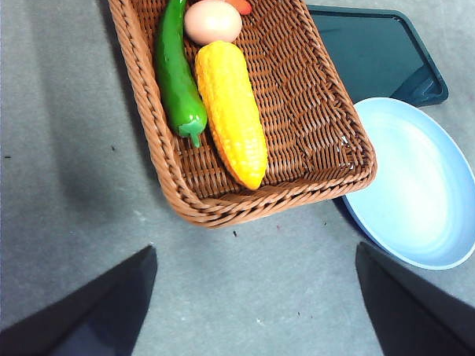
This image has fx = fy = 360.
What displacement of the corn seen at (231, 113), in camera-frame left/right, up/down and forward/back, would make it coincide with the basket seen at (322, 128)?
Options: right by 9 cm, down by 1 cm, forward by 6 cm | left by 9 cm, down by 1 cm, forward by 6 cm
right by 9 cm, down by 1 cm, forward by 6 cm
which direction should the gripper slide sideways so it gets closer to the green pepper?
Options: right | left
left
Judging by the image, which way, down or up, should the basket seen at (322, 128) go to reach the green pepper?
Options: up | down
up
